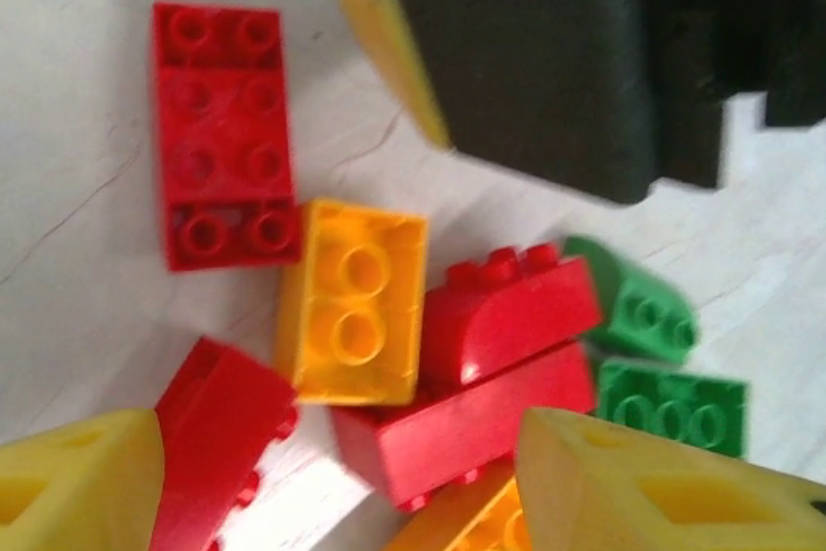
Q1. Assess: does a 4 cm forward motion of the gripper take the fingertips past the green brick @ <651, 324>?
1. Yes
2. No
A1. 2

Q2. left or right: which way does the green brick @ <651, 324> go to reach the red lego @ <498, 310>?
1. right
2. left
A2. 2

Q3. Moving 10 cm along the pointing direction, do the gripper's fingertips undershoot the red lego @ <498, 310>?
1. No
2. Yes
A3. 1

